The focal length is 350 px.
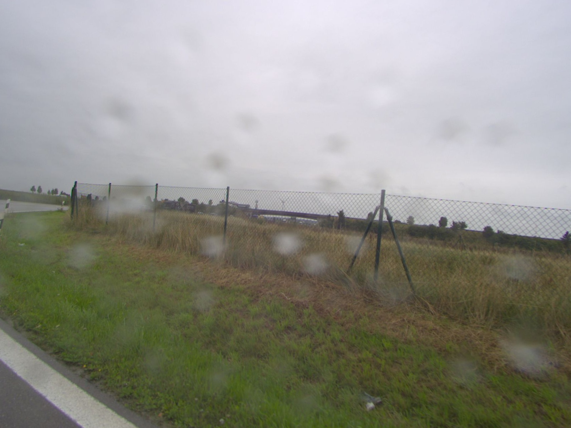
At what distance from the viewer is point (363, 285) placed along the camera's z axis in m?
5.79

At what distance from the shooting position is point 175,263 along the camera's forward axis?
7.93 m

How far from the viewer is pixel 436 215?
5.46 meters

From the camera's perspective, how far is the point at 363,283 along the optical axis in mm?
5803

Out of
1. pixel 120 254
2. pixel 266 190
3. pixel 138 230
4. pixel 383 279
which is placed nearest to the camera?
pixel 383 279

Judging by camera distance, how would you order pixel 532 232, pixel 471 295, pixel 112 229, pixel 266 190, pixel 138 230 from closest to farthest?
pixel 532 232 < pixel 471 295 < pixel 266 190 < pixel 138 230 < pixel 112 229

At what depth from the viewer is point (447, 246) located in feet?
127

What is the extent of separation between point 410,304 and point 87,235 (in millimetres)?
10529

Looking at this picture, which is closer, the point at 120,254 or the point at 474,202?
the point at 474,202

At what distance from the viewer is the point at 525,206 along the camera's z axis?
4.99m

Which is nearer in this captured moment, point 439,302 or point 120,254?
point 439,302

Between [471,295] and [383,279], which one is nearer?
[471,295]

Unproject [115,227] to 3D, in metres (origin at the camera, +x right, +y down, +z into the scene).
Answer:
(-5.44, 0.43, 11.11)

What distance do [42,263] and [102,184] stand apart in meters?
4.23

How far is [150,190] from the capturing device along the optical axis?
10016 mm

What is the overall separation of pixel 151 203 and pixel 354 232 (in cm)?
4030

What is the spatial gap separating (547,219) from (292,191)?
392 centimetres

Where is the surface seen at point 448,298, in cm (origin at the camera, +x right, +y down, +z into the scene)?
(241, 120, 527)

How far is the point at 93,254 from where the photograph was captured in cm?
893

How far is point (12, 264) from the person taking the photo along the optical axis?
7.01 metres

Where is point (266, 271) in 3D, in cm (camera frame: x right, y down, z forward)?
(-37, 109, 693)

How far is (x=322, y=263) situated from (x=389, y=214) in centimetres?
149

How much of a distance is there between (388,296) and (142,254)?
237 inches
